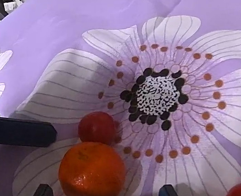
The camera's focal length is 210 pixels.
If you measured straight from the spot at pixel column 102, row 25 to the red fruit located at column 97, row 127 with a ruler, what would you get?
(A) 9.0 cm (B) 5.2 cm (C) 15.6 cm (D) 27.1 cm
(C)
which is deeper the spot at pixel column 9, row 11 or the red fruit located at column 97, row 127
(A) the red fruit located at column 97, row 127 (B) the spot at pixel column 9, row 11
(B)
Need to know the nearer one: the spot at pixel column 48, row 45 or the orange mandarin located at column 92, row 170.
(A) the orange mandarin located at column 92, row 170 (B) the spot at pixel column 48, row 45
(A)
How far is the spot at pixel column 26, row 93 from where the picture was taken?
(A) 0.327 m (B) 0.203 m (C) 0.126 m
(B)
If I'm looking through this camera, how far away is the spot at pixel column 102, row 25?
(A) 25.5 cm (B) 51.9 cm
(A)
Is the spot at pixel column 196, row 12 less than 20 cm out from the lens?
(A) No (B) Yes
(A)
